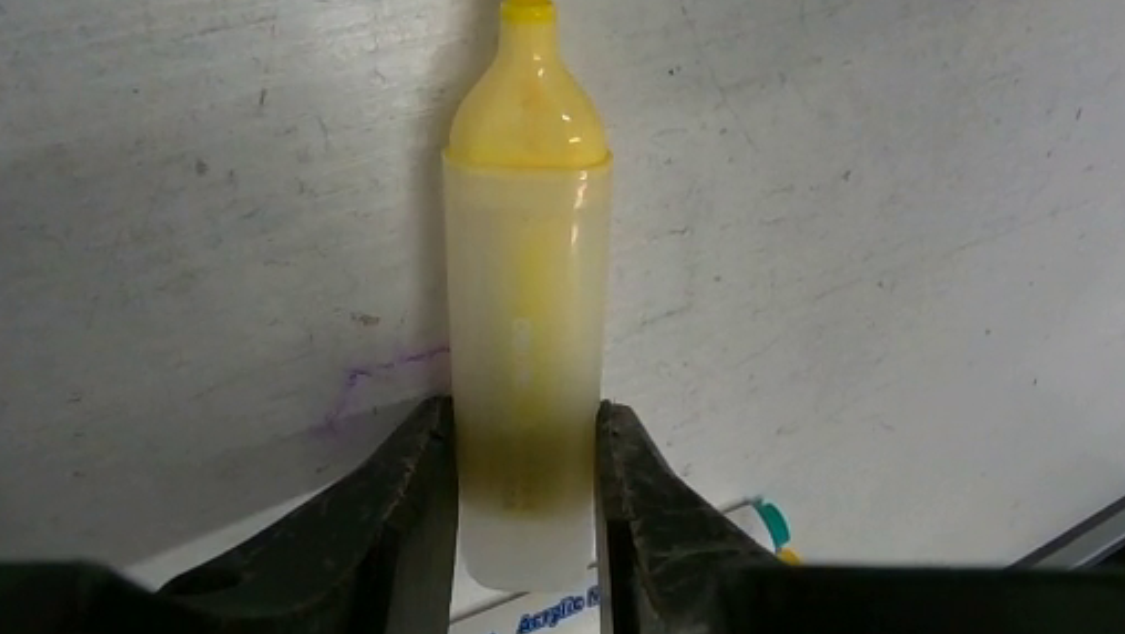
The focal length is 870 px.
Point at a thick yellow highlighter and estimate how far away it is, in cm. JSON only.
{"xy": [525, 156], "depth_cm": 11.7}
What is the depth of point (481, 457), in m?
0.147
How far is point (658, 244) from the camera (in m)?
0.155
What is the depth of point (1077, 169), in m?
0.208
